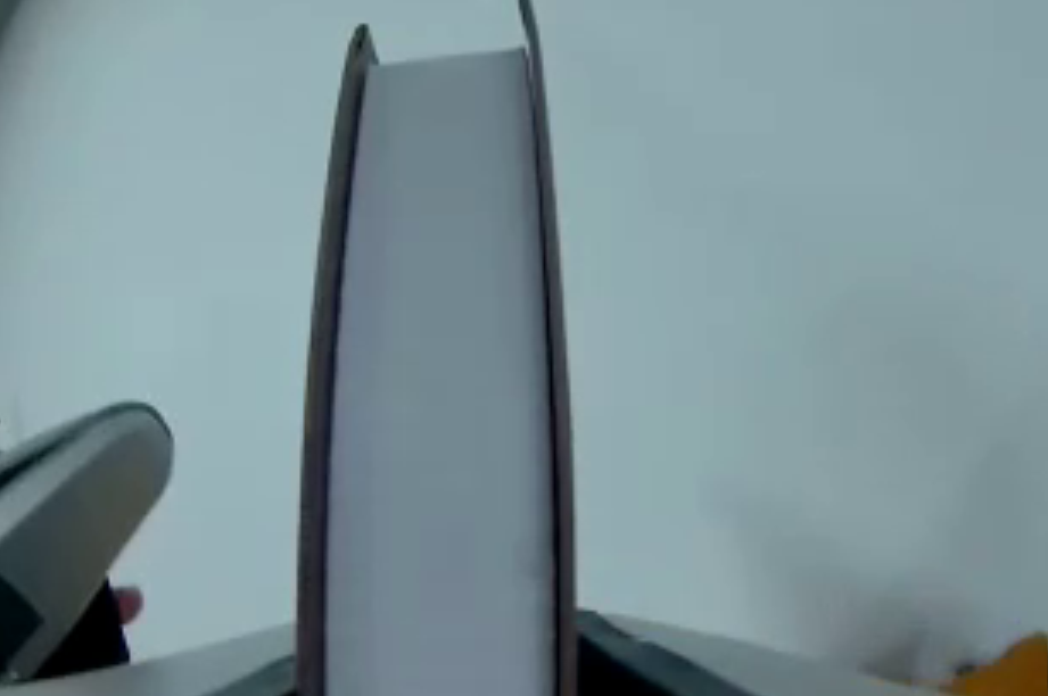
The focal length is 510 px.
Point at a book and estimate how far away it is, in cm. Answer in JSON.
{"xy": [442, 506], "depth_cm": 8.4}
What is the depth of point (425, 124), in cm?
10.8
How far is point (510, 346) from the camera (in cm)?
9.3
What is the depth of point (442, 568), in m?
0.080
